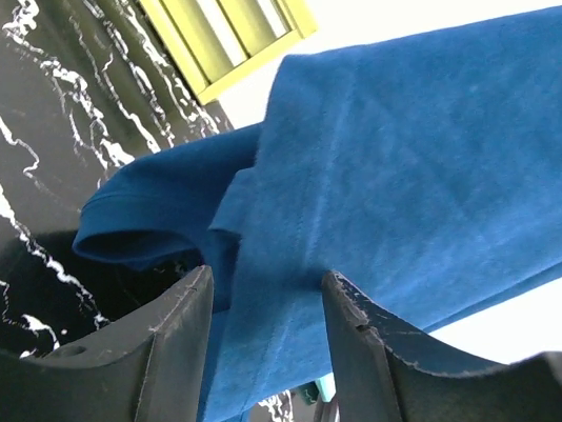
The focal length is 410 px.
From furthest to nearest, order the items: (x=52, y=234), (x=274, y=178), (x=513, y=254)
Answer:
(x=52, y=234), (x=513, y=254), (x=274, y=178)

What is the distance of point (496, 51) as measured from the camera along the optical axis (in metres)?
0.16

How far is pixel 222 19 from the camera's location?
0.49 metres

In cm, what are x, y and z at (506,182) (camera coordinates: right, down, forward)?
(8.8, -1.1, 16.2)

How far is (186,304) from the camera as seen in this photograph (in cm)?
10.6

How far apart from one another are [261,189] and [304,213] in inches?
0.69

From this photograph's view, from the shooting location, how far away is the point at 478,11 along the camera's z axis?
557 mm

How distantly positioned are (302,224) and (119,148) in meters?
0.27

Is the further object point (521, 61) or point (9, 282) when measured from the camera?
point (9, 282)

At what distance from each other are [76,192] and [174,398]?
25.4 centimetres

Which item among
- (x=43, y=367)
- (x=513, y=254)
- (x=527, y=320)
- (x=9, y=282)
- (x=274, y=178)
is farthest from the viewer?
(x=527, y=320)

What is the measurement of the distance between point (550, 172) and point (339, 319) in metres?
0.11

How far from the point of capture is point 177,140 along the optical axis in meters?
0.45

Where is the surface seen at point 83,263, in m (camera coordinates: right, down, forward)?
(-0.138, 0.037, 0.282)

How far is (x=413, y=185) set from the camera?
157 millimetres

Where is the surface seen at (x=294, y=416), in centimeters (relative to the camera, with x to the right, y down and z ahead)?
(1.4, 22.1, 43.0)

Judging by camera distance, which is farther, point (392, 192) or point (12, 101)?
point (12, 101)

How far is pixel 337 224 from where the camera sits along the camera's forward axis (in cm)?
15.2

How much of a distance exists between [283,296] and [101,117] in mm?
285

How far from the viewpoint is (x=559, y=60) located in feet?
0.52

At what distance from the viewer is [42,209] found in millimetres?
271

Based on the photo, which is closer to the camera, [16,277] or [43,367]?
[43,367]

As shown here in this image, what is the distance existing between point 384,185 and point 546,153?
67 mm
